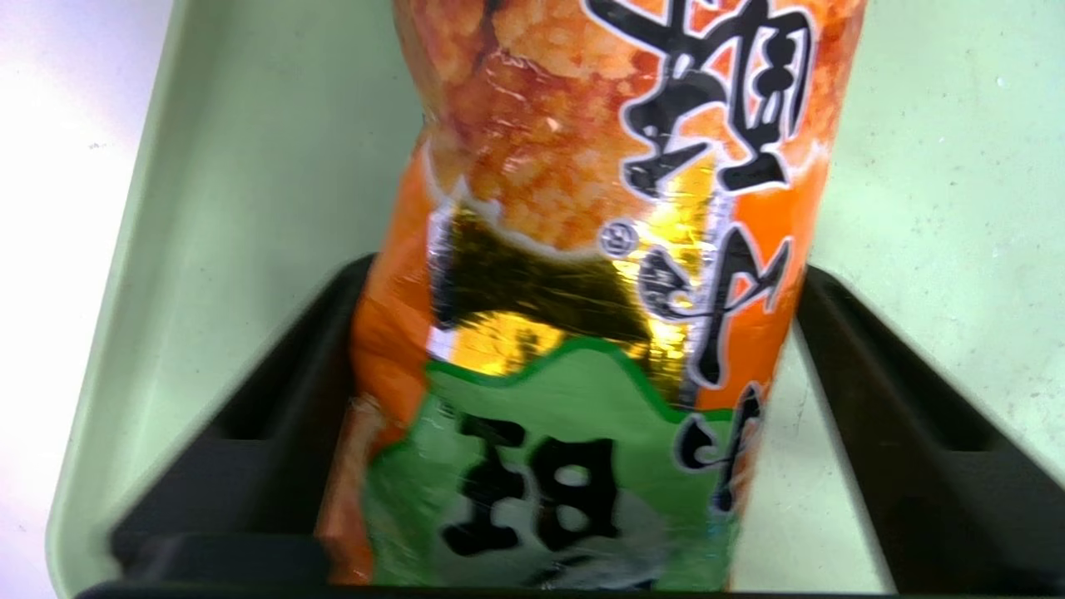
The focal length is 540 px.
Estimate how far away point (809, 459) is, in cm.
13.5
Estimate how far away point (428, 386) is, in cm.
7.6
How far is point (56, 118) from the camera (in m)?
0.118
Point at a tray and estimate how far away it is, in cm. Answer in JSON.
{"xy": [286, 113], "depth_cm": 11.6}
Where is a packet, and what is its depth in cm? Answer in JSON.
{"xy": [575, 310], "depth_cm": 7.2}
